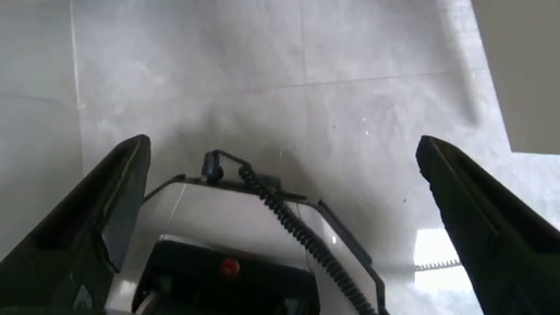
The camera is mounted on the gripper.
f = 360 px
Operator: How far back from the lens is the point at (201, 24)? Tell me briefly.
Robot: 72.8 centimeters or so.
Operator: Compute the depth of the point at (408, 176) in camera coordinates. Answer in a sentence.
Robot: I'd say 70.7 centimeters.
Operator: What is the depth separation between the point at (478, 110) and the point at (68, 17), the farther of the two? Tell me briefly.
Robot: 10.5 centimeters, approximately.
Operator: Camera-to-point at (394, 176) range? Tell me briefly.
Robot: Depth: 71.1 centimeters.
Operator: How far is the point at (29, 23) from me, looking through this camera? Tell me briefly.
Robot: Roughly 69.1 centimeters.
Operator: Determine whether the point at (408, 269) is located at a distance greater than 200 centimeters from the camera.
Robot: No
